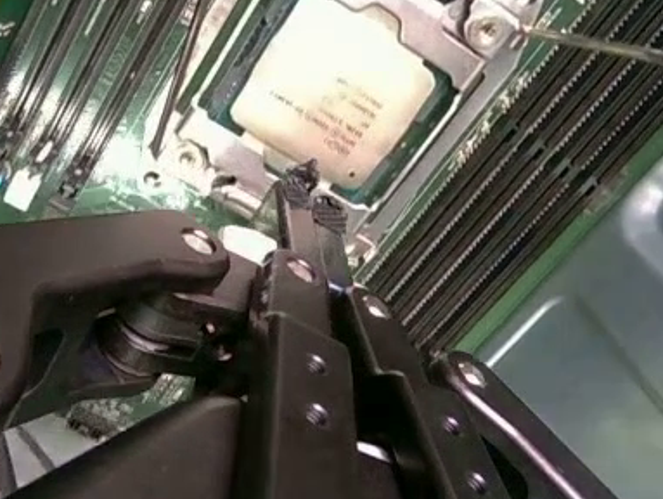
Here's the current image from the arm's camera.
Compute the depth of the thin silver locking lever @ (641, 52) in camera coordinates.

Approximately 14.1cm.

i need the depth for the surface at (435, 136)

Approximately 19.3cm.

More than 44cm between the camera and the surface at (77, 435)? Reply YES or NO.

NO.

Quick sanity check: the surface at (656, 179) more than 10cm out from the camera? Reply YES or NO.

YES.

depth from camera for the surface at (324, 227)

Approximately 15.4cm.

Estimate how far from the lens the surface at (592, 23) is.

Approximately 18.3cm.

